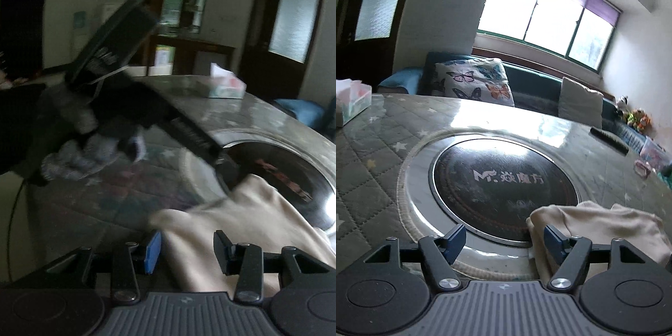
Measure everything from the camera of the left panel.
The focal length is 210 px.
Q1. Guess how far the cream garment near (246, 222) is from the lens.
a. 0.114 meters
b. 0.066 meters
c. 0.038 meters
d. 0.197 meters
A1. d

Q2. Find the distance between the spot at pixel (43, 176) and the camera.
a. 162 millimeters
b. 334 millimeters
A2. a

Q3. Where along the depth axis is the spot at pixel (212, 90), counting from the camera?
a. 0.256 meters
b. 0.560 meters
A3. b

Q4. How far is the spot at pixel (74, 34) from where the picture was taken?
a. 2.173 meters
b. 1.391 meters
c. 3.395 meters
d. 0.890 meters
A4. c

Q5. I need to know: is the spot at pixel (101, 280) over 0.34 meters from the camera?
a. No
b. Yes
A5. a

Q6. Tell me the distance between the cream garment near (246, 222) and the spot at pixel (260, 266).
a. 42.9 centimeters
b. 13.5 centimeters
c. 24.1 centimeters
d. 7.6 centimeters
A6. b

